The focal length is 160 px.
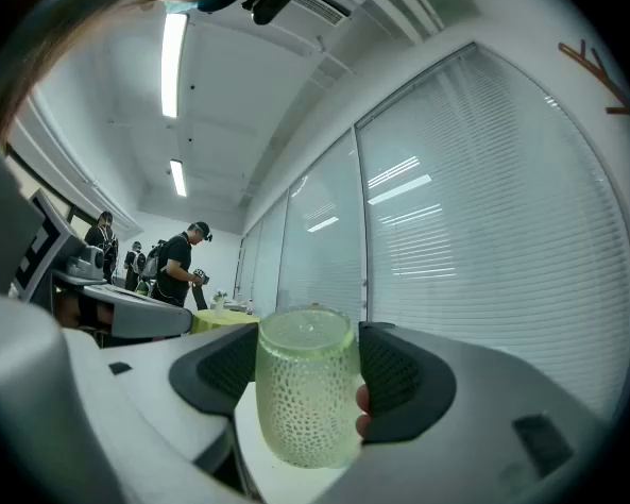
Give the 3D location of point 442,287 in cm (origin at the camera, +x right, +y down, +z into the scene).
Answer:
(47.5, 13.7, 51.1)

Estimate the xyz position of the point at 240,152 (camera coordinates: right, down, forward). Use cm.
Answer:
(-136.5, -182.9, 248.3)

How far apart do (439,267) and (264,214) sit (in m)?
2.618

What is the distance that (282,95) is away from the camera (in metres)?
1.466

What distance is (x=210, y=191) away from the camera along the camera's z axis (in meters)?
3.591

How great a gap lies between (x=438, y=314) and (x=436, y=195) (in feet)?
1.556

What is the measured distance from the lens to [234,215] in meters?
4.248

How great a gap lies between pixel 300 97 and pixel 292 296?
2.415m

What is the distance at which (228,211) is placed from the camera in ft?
13.701

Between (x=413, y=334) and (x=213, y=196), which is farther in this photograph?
(x=213, y=196)

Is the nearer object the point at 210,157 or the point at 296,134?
the point at 296,134

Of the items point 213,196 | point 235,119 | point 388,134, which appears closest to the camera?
point 388,134

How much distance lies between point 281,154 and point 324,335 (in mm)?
3063

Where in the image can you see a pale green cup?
(304,402)

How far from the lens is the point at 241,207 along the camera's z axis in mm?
4386

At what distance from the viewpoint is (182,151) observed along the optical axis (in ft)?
6.912

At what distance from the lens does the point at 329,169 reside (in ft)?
4.094

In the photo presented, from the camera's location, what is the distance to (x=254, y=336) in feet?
0.277
